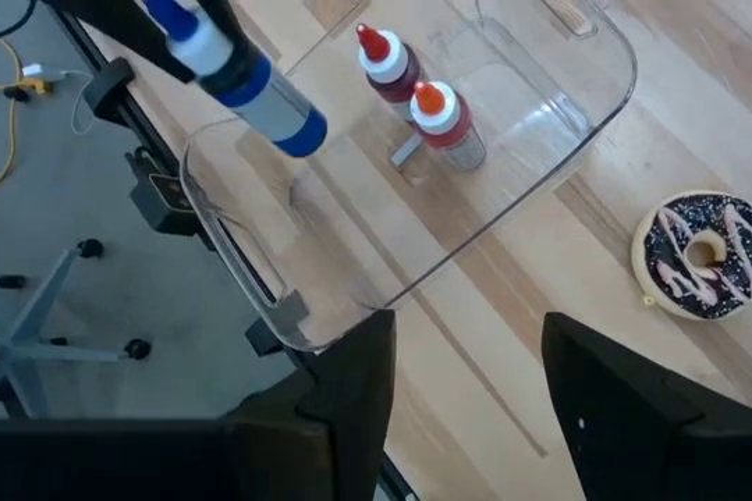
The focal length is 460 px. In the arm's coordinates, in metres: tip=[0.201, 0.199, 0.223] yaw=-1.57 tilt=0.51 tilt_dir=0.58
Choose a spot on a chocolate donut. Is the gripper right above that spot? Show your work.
Chocolate donut: at (703, 291)
Where the gripper would land: (537, 296)
Offset right in the image: about 0.104 m
Offset up in the image: about 0.006 m
Image right, in the arm's axes = (cos(yaw), sin(yaw)) = (cos(-1.57), sin(-1.57)) = (0.001, -1.000)
Image up, in the arm's axes = (-sin(yaw), cos(yaw)) = (1.000, 0.001)
Move = offset right * image right + offset up * image up = 0.104 * (0.001, -1.000) + 0.006 * (1.000, 0.001) = (0.006, -0.104) m
Goal = tip + move = (0.201, 0.199) + (0.006, -0.104) = (0.207, 0.095) m
Distance to move = sqrt(0.006^2 + (-0.104)^2) = 0.104 m
Lined up (within 0.02 m)? 0.104 >= 0.02, so no
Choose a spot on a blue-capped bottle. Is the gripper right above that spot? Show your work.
Blue-capped bottle: at (240, 78)
Where the gripper would land: (537, 296)
Offset right in the image: about -0.128 m
Offset up in the image: about 0.109 m
Image right, in the arm's axes = (cos(yaw), sin(yaw)) = (cos(-1.57), sin(-1.57)) = (0.001, -1.000)
Image up, in the arm's axes = (-sin(yaw), cos(yaw)) = (1.000, 0.001)
Move = offset right * image right + offset up * image up = -0.128 * (0.001, -1.000) + 0.109 * (1.000, 0.001) = (0.109, 0.128) m
Goal = tip + move = (0.201, 0.199) + (0.109, 0.128) = (0.310, 0.327) m
Distance to move = sqrt(0.109^2 + 0.128^2) = 0.168 m
Lined up (within 0.02 m)? 0.168 >= 0.02, so no
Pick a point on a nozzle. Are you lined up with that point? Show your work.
Nozzle: at (429, 96)
Where the gripper would land: (537, 296)
Offset right in the image: about -0.050 m
Offset up in the image: about 0.114 m
Image right, in the arm's axes = (cos(yaw), sin(yaw)) = (cos(-1.57), sin(-1.57)) = (0.001, -1.000)
Image up, in the arm's axes = (-sin(yaw), cos(yaw)) = (1.000, 0.001)
Move = offset right * image right + offset up * image up = -0.050 * (0.001, -1.000) + 0.114 * (1.000, 0.001) = (0.114, 0.050) m
Goal = tip + move = (0.201, 0.199) + (0.114, 0.050) = (0.315, 0.249) m
Distance to move = sqrt(0.114^2 + 0.050^2) = 0.124 m
Lined up (within 0.02 m)? 0.124 >= 0.02, so no
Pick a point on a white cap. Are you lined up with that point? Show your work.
White cap: at (386, 70)
Where the gripper would land: (537, 296)
Offset right in the image: about -0.080 m
Offset up in the image: about 0.138 m
Image right, in the arm's axes = (cos(yaw), sin(yaw)) = (cos(-1.57), sin(-1.57)) = (0.001, -1.000)
Image up, in the arm's axes = (-sin(yaw), cos(yaw)) = (1.000, 0.001)
Move = offset right * image right + offset up * image up = -0.080 * (0.001, -1.000) + 0.138 * (1.000, 0.001) = (0.138, 0.080) m
Goal = tip + move = (0.201, 0.199) + (0.138, 0.080) = (0.339, 0.279) m
Distance to move = sqrt(0.138^2 + 0.080^2) = 0.160 m
Lined up (within 0.02 m)? 0.160 >= 0.02, so no
